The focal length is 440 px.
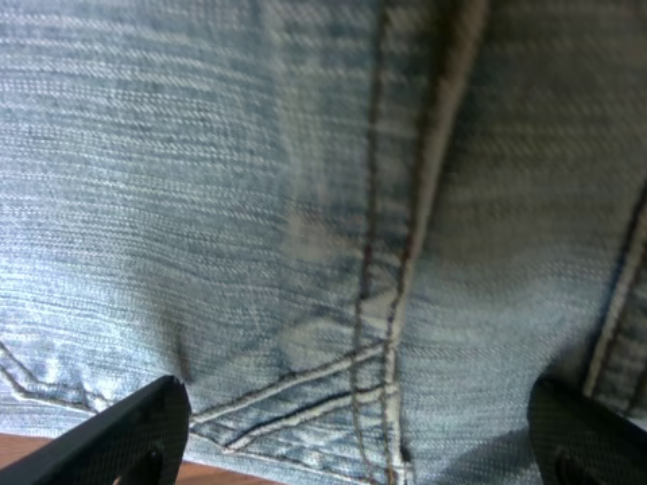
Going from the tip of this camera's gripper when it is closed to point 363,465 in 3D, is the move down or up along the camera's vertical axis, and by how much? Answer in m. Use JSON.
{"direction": "down", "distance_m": 0.026}

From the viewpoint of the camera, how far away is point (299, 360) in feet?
0.32

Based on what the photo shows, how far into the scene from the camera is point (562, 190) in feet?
0.20

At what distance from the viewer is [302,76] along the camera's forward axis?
0.06m

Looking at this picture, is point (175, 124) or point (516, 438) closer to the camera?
point (175, 124)

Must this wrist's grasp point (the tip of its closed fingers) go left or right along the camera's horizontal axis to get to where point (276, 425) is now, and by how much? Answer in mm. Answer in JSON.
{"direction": "left", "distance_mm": 19}

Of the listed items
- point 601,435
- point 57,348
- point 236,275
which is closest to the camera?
point 601,435

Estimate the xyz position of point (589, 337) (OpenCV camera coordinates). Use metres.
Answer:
(0.047, 0.017, 0.074)

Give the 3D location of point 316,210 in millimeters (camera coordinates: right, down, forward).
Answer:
(-1, -5, 75)

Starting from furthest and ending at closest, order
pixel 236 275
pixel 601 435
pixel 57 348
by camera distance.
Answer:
1. pixel 57 348
2. pixel 236 275
3. pixel 601 435

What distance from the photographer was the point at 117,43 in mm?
64

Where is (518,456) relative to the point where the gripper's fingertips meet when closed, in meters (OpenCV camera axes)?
(0.038, 0.016, 0.004)

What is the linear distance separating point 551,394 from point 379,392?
0.120ft

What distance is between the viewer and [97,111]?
0.07m

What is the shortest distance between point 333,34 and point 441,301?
49 millimetres

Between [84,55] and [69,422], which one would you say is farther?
[69,422]

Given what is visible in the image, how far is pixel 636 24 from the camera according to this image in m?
0.05

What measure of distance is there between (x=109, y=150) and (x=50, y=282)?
1.63 inches

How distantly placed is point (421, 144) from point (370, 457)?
3.50 inches

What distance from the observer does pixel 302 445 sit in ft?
0.38

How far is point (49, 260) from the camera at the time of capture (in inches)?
3.80

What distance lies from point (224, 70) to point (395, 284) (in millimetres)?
46

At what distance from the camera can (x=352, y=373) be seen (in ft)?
0.32

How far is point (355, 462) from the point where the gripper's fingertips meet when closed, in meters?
0.03

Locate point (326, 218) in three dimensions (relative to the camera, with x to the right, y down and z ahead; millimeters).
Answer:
(1, -4, 76)

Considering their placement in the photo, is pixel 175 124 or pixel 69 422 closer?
pixel 175 124
